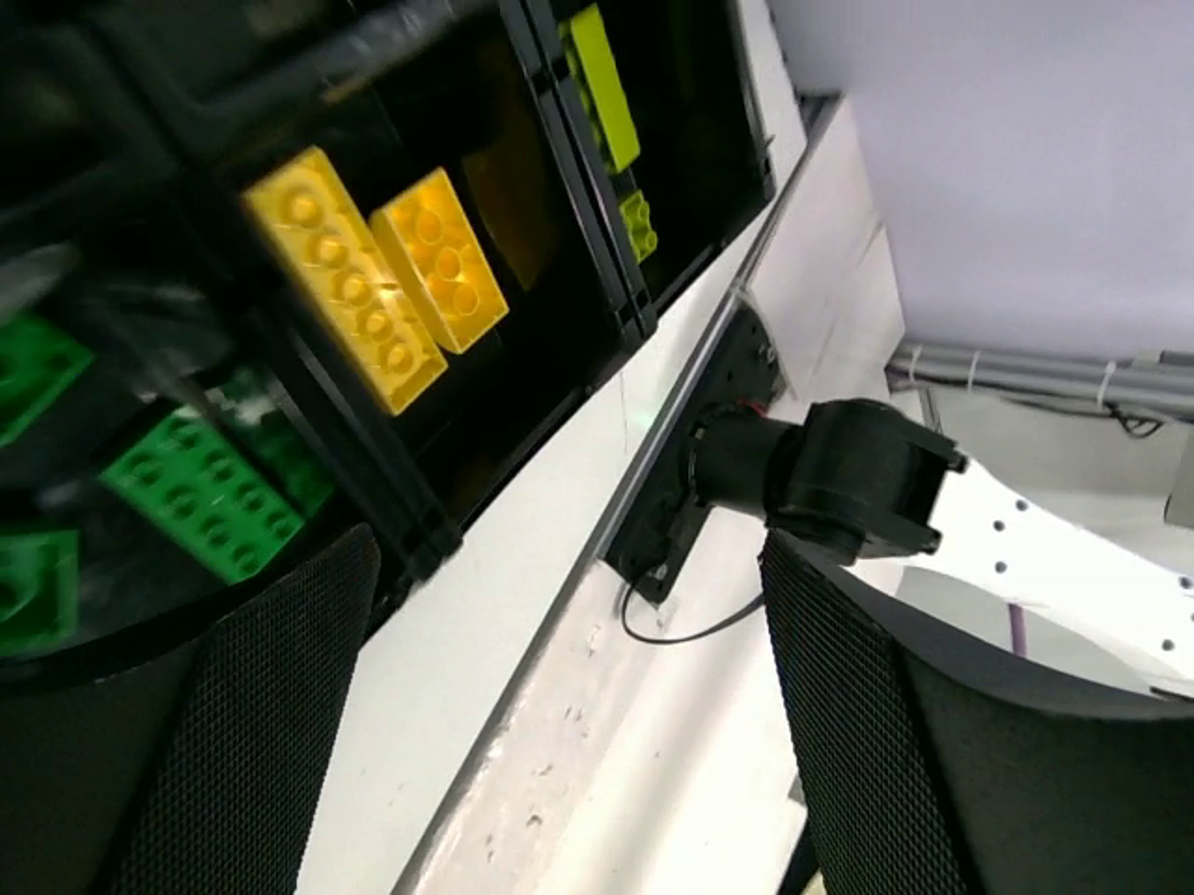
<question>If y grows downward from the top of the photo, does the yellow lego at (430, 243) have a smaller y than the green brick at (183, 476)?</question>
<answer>yes</answer>
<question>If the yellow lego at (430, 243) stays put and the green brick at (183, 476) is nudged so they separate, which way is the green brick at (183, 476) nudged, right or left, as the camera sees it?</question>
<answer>left</answer>
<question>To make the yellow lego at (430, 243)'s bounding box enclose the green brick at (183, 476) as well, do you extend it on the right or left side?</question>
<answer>left</answer>
